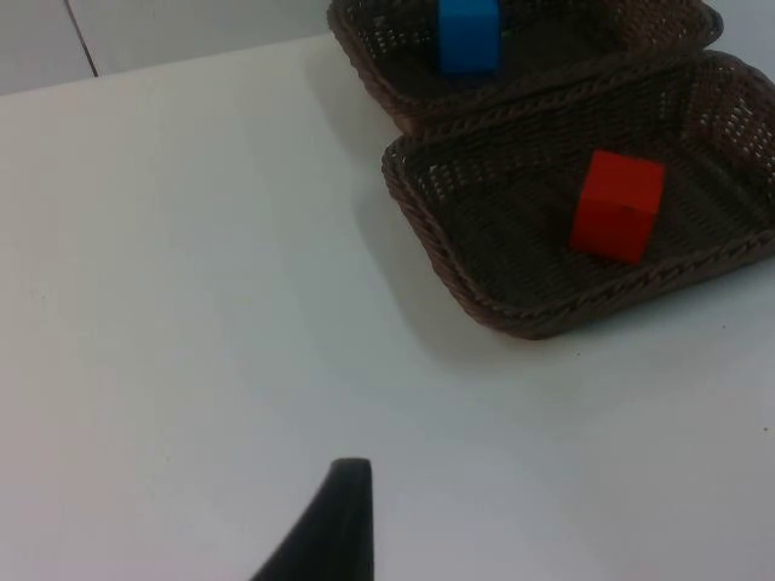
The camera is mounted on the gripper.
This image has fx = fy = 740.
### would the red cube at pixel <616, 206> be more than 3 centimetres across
yes

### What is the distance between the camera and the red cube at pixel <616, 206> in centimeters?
48.0

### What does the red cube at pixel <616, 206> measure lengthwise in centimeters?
6.8

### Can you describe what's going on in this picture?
Two dark brown woven baskets sit next to each other on a pale, smooth surface, each holding a single coloured block. Most of the surface to the left is empty, and a dark tip, probably part of the gripper, pokes in from the bottom edge.

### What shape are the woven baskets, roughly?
Rectangular with rounded corners

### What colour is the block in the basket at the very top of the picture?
The block in that basket is blue.

